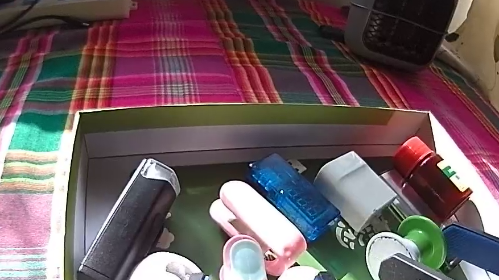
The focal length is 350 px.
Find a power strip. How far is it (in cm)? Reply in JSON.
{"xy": [80, 4], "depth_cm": 28.9}
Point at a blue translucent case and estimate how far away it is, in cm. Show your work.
Position in the image: (295, 198)
Edge pixels: (260, 160), (326, 230)
Apparent span = √((326 − 260)² + (230 − 160)²) = 96 px
Physical span ≈ 5.3 cm
Distance from the camera = focal length × physical span ÷ apparent span = 350 × 5.3 ÷ 96 = 19.3 cm
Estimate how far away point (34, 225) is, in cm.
15.4
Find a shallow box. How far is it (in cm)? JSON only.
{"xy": [249, 117], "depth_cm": 20.1}
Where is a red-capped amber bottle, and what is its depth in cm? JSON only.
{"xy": [431, 175], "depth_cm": 20.4}
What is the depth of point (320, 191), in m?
0.198
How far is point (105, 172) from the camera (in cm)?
18.4
